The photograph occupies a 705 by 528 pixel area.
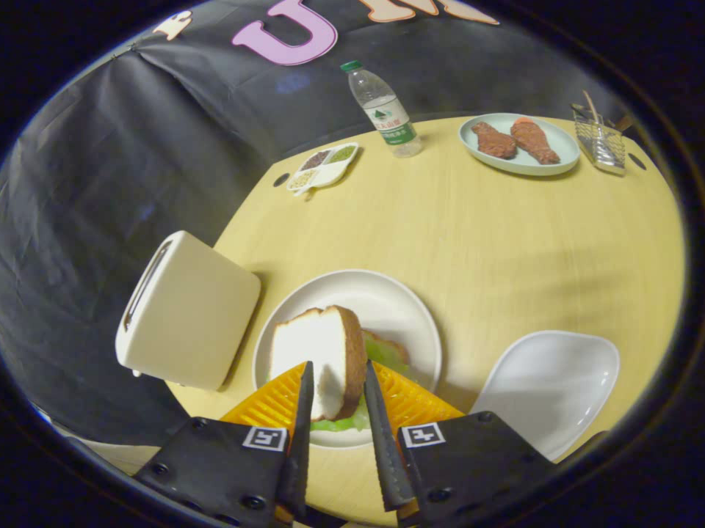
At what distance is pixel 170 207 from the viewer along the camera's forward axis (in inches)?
25.43

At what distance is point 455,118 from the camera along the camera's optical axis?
1.311 ft

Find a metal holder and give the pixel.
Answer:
[600,139]

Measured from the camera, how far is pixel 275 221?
45.9cm

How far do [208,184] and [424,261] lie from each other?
2.734ft

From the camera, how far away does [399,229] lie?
297 millimetres

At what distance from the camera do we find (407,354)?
0.636ft

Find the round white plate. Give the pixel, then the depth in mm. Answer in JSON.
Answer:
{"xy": [403, 308], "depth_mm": 219}

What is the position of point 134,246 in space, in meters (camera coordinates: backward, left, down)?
(-0.563, 0.731, -0.079)

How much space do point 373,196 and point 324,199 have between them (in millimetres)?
103

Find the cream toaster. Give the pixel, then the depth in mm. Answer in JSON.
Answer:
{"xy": [186, 312], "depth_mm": 241}

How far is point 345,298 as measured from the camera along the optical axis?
0.26 metres

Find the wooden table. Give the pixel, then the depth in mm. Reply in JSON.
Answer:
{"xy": [487, 235], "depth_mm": 232}

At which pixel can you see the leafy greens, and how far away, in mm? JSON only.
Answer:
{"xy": [386, 353], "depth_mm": 170}

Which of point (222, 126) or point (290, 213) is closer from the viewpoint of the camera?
point (290, 213)

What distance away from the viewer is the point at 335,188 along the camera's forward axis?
42.5 centimetres

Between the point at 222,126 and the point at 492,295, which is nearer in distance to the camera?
the point at 492,295

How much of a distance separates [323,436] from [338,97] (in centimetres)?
80.1

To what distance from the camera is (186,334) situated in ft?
0.78

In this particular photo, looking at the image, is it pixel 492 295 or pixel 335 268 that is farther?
pixel 335 268

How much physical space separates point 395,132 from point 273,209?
31.4 centimetres

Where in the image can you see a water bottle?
(383, 108)

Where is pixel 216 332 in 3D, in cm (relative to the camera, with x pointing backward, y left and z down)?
(-27.5, 18.3, 10.5)
